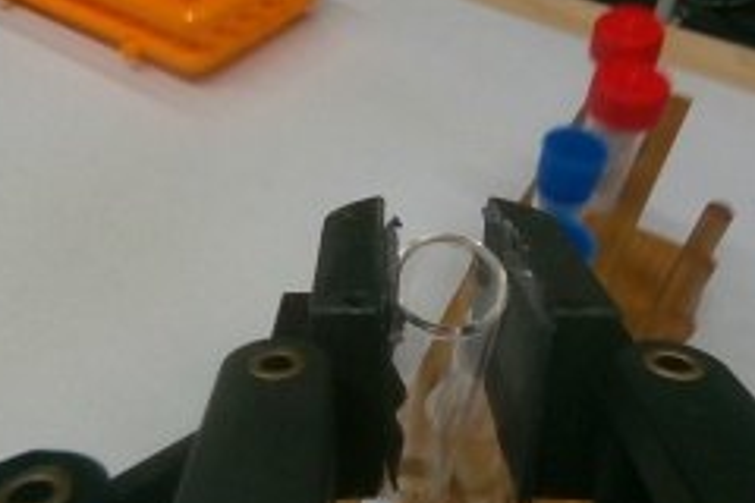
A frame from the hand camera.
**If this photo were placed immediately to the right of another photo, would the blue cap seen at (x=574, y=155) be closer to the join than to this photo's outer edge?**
No.

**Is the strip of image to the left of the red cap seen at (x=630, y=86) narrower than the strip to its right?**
No.

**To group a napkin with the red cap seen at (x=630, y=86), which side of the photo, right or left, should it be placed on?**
Right.

